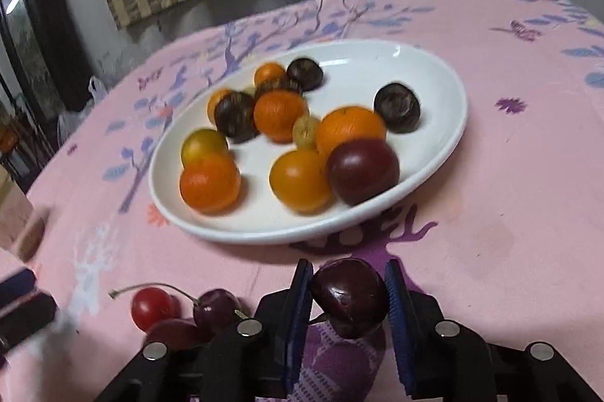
Q: How far from the dark cherry at (346, 287) is the white oval plate at (357, 69)?
(1) 0.250 meters (2) 0.127 meters
A: 1
Q: The dark cherry at (346, 287): how wide?
(1) 0.012 meters (2) 0.006 meters (3) 0.024 meters
A: 3
Q: At what distance from the camera does the white oval plate at (357, 69) appear?
(1) 0.303 meters (2) 0.176 meters (3) 0.103 meters
A: 1
